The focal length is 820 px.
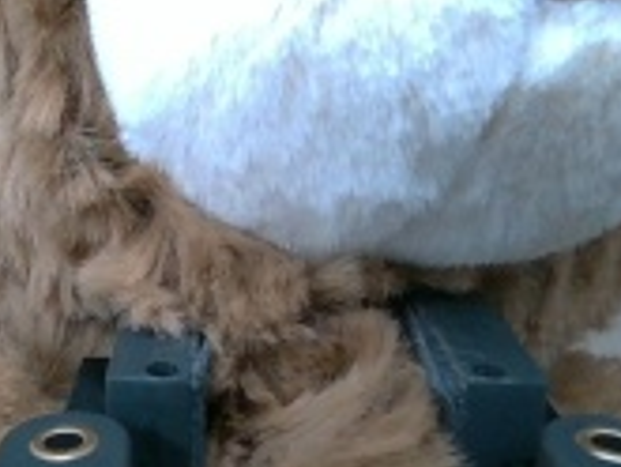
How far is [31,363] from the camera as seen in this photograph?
0.097 metres

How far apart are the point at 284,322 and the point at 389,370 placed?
1.2 centimetres

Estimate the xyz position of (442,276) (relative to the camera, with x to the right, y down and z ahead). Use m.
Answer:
(0.015, 0.005, 0.095)

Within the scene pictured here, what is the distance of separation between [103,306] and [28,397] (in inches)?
0.68

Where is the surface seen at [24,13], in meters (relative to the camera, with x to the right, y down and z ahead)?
(-0.030, -0.023, 0.083)

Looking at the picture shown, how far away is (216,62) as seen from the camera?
0.254ft

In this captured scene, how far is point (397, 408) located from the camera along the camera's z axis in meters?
0.084

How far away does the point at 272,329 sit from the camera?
3.41 inches

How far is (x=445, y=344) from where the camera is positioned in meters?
0.085

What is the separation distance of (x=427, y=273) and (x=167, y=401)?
0.033m

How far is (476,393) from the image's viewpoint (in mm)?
79

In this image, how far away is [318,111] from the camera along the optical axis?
0.078 metres

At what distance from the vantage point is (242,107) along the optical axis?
79 millimetres

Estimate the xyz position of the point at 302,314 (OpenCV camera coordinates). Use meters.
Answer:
(-0.001, 0.009, 0.088)

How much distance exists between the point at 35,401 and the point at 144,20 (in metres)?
0.046

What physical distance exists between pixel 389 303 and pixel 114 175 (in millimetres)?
34

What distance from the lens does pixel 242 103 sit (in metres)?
0.079
